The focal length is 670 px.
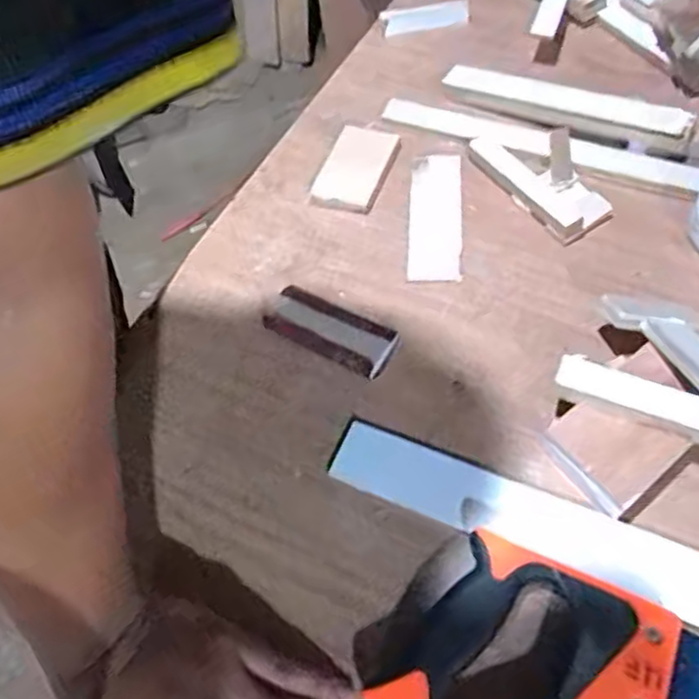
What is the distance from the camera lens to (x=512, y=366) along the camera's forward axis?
0.49 m

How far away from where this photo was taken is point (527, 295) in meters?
0.52

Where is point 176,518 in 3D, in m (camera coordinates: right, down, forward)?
(-0.113, 0.110, 0.450)

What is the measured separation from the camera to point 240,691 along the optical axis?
0.36m

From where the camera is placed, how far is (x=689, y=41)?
0.55 metres

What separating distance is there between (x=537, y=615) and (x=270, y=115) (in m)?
1.06

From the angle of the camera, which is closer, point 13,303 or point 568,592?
point 13,303

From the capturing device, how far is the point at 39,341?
22.7 centimetres

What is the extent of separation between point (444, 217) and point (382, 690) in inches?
13.90

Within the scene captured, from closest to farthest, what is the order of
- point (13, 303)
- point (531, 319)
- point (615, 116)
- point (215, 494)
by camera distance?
1. point (13, 303)
2. point (215, 494)
3. point (531, 319)
4. point (615, 116)

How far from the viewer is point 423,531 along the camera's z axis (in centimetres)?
43.2

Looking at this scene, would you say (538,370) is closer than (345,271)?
Yes

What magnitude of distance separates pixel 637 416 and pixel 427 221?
23.3cm

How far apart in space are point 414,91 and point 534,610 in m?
0.46

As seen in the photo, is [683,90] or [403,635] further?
[683,90]

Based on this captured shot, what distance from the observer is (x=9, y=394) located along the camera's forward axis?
0.759ft

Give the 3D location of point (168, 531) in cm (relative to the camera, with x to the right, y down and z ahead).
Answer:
(-11.7, 11.7, 44.5)

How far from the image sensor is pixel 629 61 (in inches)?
25.89

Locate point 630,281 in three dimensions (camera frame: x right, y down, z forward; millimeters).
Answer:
(222, -54, 517)

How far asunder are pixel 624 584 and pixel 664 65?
0.48 metres

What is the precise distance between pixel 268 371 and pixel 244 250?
0.406 feet

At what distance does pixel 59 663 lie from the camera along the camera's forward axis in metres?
0.35

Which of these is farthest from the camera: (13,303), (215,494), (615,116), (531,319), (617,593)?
(615,116)
